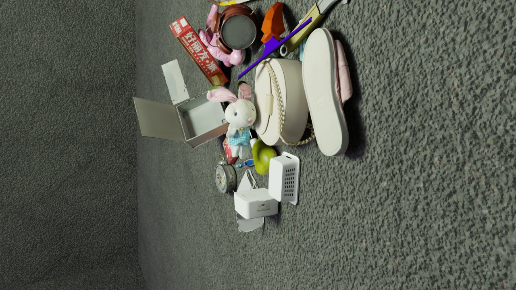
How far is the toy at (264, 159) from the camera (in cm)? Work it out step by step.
Opposite edges: (261, 138), (261, 174)
Real span ≈ 10.2 cm
Apparent span = 174 − 138 = 36 px
Focal length ≈ 370 px
Distance = focal length × real span ÷ apparent span = 370 × 10.2 ÷ 36 = 104.8 cm
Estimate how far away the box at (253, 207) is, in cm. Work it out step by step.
Opposite edges: (234, 209), (278, 209)
Real span ≈ 12.7 cm
Apparent span = 278 − 234 = 44 px
Distance = focal length × real span ÷ apparent span = 370 × 12.7 ÷ 44 = 106.8 cm
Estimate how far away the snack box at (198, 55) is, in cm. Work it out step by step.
Opposite edges: (175, 20), (221, 85)
Real span ≈ 26.4 cm
Apparent span = √((221 − 175)² + (85 − 20)²) = 80 px
Distance = focal length × real span ÷ apparent span = 370 × 26.4 ÷ 80 = 122.1 cm
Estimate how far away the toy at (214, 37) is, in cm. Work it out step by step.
Opposite edges: (210, 10), (242, 62)
Real span ≈ 19.7 cm
Apparent span = √((242 − 210)² + (62 − 10)²) = 61 px
Distance = focal length × real span ÷ apparent span = 370 × 19.7 ÷ 61 = 119.5 cm
